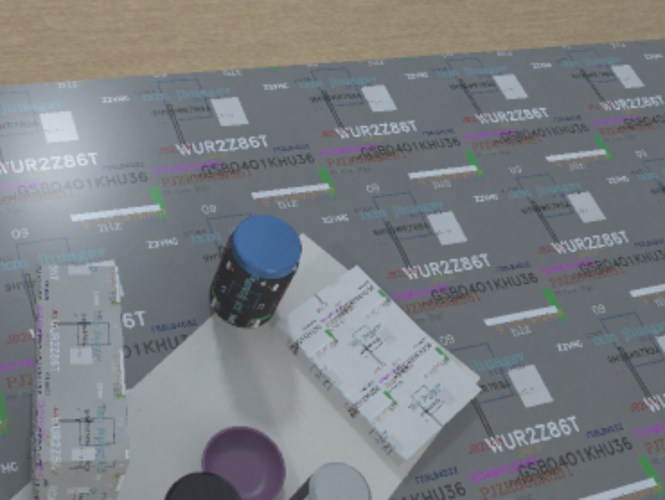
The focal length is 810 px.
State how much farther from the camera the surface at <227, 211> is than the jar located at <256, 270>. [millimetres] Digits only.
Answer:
169
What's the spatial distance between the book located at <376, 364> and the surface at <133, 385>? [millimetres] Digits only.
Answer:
258
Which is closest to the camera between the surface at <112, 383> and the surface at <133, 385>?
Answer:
surface at <112, 383>
